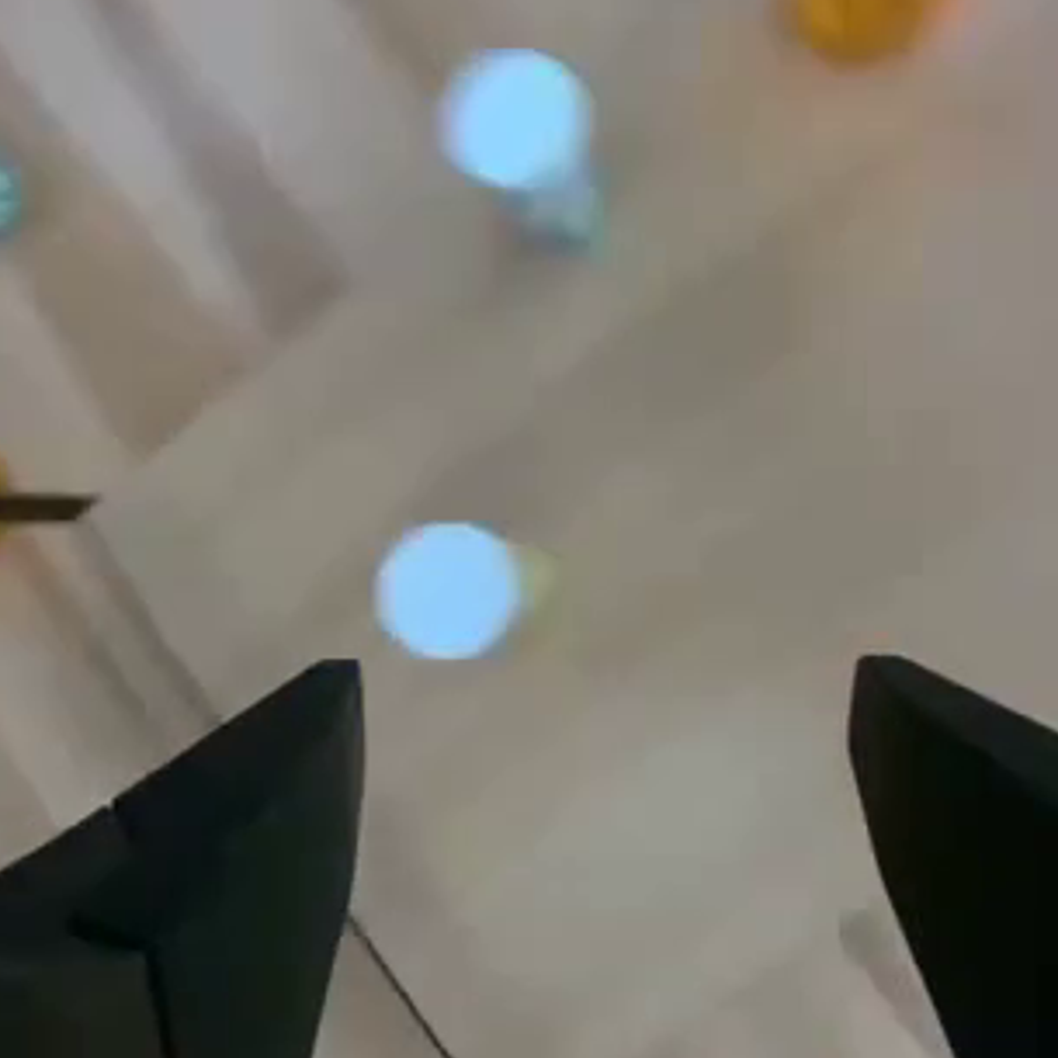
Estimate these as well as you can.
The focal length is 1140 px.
width (the white-capped bottle at x=449, y=591): 3 centimeters.
distance from camera to the white-capped bottle at x=449, y=591: 21 centimeters.
